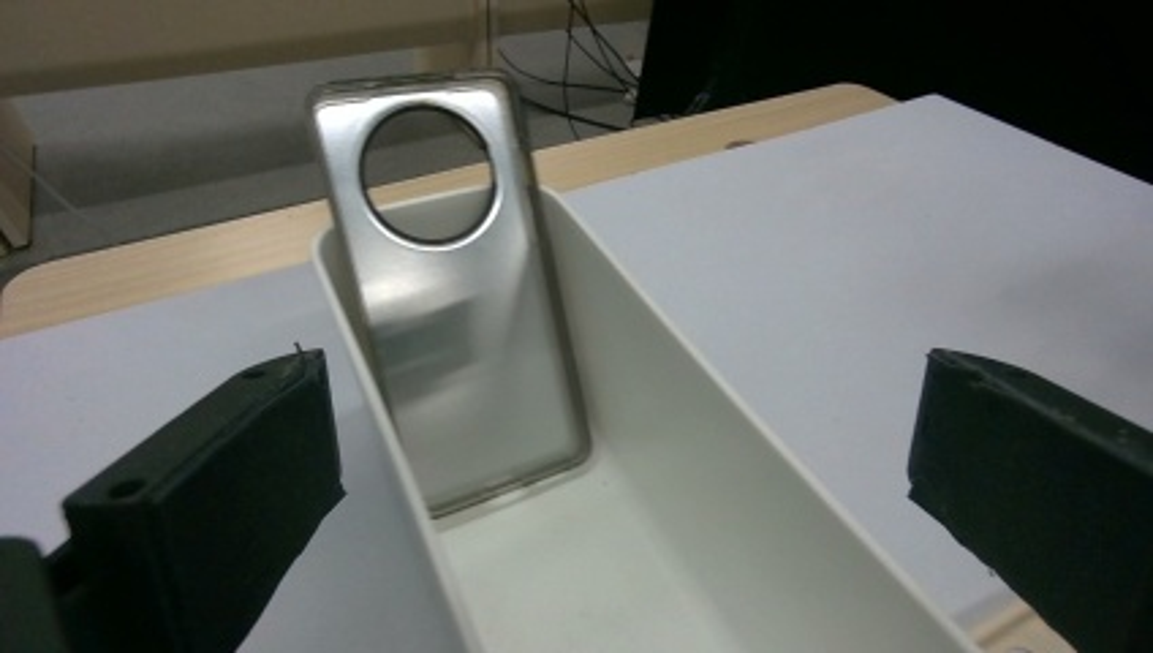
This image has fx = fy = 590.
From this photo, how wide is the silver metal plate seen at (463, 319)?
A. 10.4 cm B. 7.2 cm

B. 7.2 cm

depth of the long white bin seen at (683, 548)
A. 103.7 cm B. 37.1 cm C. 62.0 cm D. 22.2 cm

D. 22.2 cm

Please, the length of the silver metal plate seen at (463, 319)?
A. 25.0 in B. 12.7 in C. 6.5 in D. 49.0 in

C. 6.5 in

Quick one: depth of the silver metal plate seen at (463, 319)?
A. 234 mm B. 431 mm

A. 234 mm

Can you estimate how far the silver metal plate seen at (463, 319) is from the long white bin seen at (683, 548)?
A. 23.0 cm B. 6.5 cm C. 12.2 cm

C. 12.2 cm

